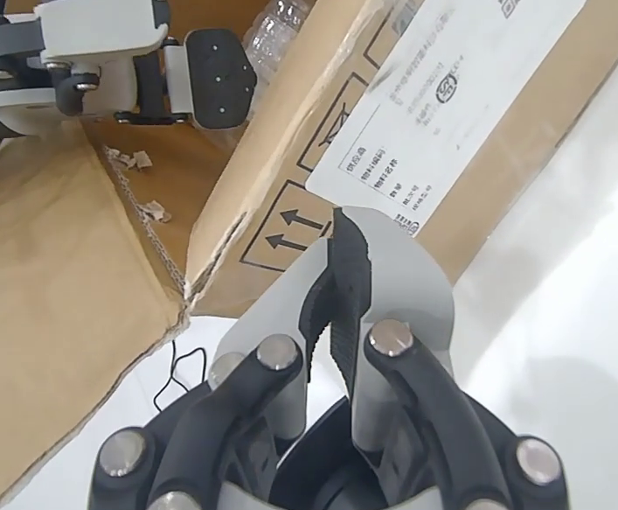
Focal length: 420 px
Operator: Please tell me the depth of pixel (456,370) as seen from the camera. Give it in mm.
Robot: That's 234 mm.
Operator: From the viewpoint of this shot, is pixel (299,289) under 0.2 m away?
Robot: Yes.
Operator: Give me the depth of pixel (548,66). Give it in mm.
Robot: I'd estimate 170 mm.
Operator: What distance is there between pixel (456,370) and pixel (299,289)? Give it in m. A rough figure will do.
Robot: The distance is about 0.17 m.
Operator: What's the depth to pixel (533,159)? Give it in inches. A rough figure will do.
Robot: Maybe 8 in.
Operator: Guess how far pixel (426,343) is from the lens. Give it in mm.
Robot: 90 mm, roughly.
